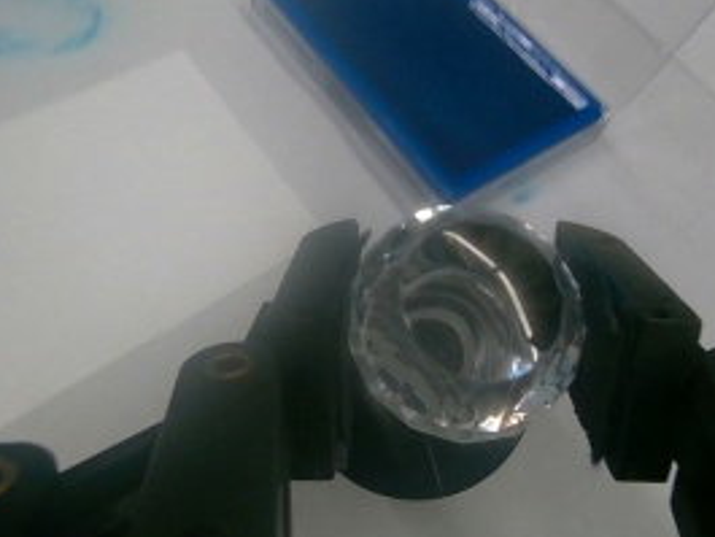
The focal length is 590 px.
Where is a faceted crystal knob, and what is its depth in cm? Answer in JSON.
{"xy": [468, 327], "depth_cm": 9.2}
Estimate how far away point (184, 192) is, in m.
0.21
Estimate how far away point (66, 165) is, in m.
0.21
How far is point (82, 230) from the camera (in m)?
0.20
